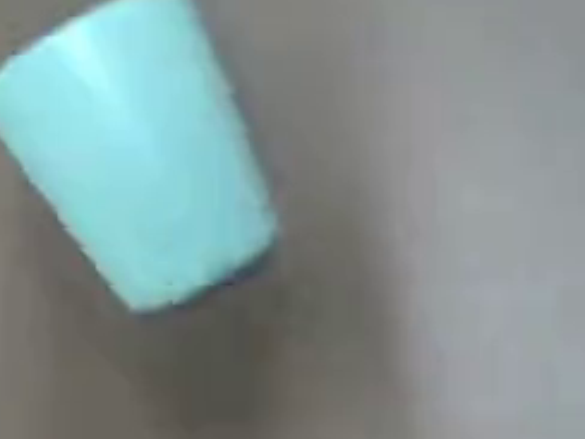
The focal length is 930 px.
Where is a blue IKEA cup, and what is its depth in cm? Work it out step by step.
Position in the image: (118, 118)
Opposite edges: (68, 24), (225, 277)
Apparent size = √((225 − 68)² + (277 − 24)²) = 298 px
True size ≈ 8.5 cm
Distance = focal length × true size ÷ apparent size = 930 × 8.5 ÷ 298 = 26.5 cm
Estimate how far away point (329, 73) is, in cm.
31.7
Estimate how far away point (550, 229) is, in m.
0.31
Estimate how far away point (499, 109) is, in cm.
30.9
